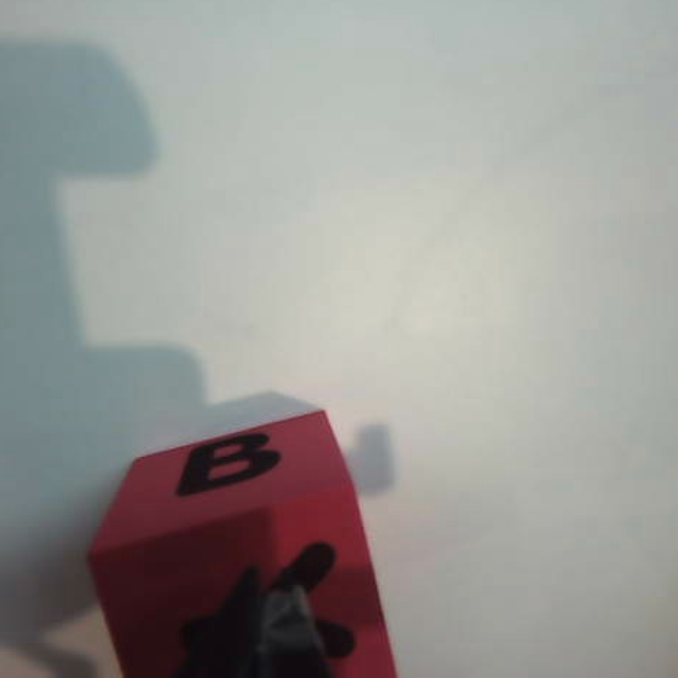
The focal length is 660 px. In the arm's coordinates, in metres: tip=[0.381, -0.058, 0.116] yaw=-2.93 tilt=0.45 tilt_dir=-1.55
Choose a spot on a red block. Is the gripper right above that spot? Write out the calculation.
Red block: pixel (207, 509)
Going straight down, the gripper lands at: (267, 522)
Gap right in the picture ≈ -0.012 m
Gap up in the picture ≈ 0.002 m
Picture right, in the arm's axes = (cos(yaw), sin(yaw)) = (cos(-2.93), sin(-2.93)) = (-0.978, -0.210)
Picture up, in the arm's axes = (-sin(yaw), cos(yaw)) = (0.210, -0.978)
Move = gap right × picture right + gap up × picture up = -0.012 × (-0.978, -0.210) + 0.002 × (0.210, -0.978) = (0.012, 0.001) m
New position = tip + move = (0.381, -0.058) + (0.012, 0.001) = (0.393, -0.057) m
Distance to move = √(0.012² + 0.001²) = 0.012 m
Lined up (within 0.02 m)? 0.012 < 0.02, so yes
